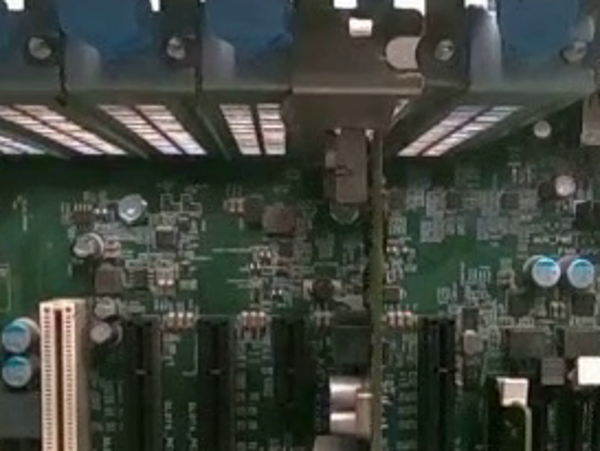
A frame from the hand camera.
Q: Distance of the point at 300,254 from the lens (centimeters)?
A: 24.2 centimetres
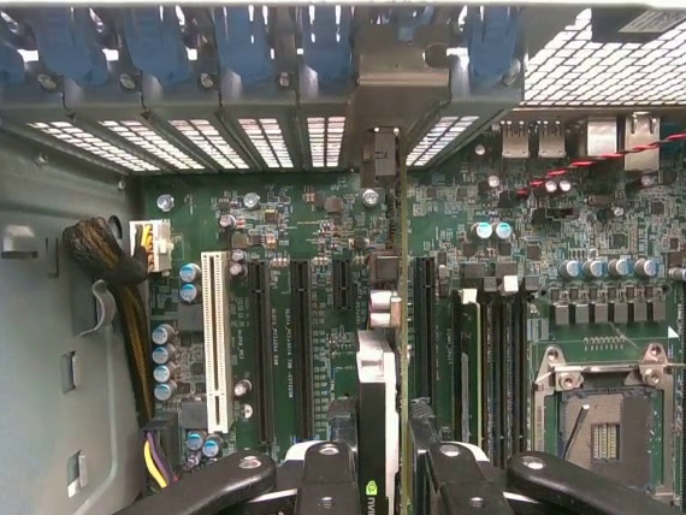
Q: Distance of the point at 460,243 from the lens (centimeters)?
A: 23.8 centimetres
